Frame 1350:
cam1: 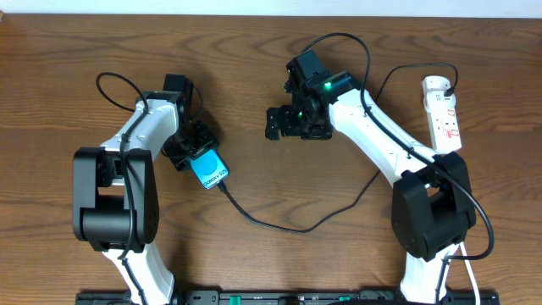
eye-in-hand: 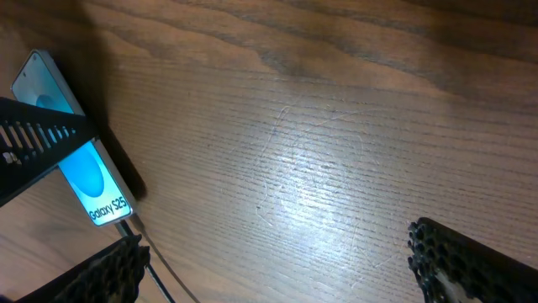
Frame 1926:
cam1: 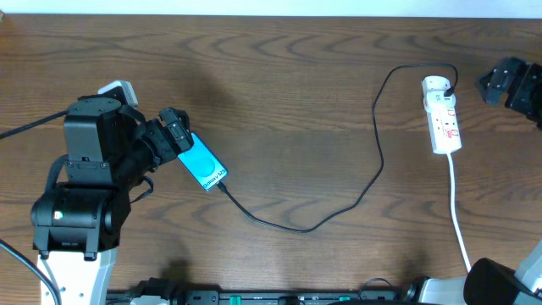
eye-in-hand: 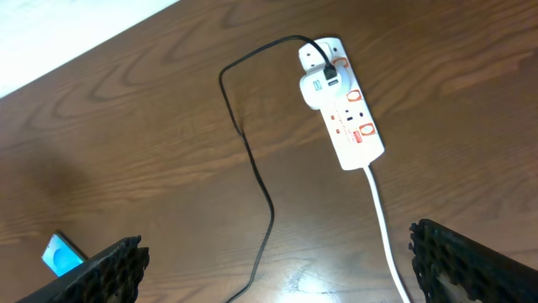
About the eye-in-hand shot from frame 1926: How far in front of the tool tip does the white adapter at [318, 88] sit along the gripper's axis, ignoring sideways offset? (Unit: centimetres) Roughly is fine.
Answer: 31 cm.
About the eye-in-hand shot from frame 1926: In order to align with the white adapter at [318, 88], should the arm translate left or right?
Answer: Right.
